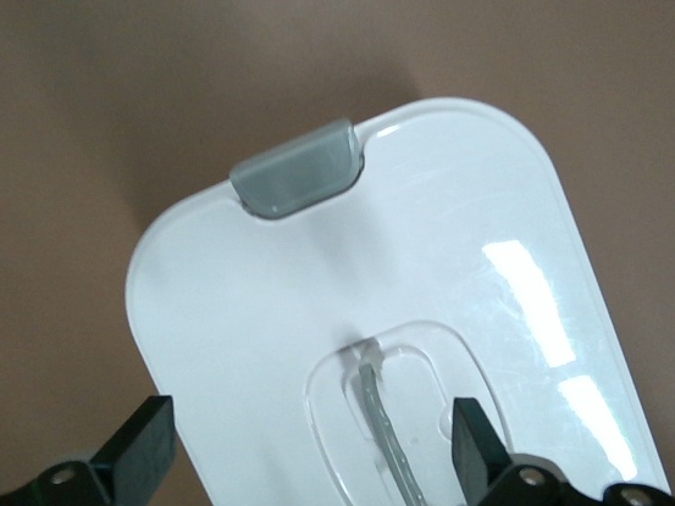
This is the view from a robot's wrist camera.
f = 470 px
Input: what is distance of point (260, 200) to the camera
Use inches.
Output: 9.0
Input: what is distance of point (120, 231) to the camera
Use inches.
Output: 14.1
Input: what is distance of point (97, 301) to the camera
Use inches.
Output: 14.5
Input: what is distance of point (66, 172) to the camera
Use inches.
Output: 13.9
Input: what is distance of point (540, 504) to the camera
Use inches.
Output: 3.8
